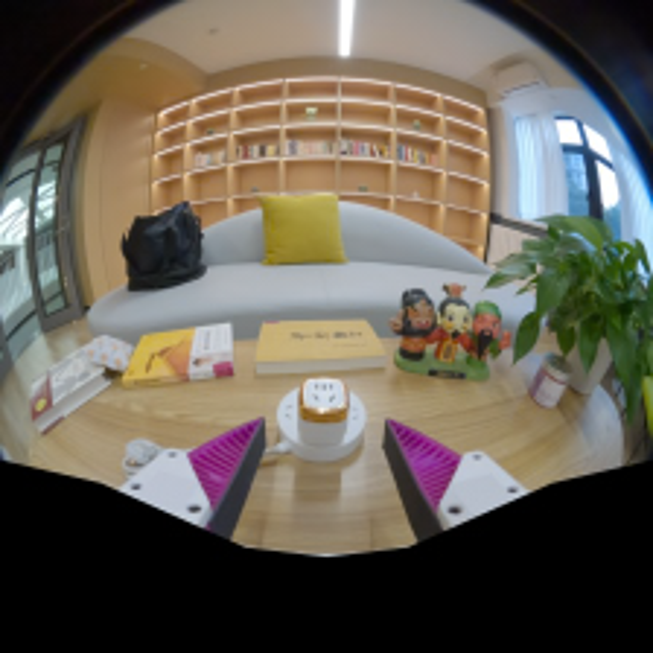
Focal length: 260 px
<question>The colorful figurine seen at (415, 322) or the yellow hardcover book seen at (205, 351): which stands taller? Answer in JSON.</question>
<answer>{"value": "colorful figurine"}</answer>
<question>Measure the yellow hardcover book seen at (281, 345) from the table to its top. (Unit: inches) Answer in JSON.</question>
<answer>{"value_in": 1.0}</answer>
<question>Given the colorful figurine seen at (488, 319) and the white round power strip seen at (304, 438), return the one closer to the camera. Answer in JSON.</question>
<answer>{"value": "white round power strip"}</answer>
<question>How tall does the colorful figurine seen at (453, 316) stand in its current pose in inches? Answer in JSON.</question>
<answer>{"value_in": 4.8}</answer>
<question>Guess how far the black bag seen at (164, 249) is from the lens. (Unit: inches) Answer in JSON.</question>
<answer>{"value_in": 31.6}</answer>
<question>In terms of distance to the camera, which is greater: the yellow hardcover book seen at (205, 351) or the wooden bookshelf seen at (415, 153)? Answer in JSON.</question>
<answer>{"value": "wooden bookshelf"}</answer>
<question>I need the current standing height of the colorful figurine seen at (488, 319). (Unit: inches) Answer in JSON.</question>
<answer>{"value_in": 4.2}</answer>
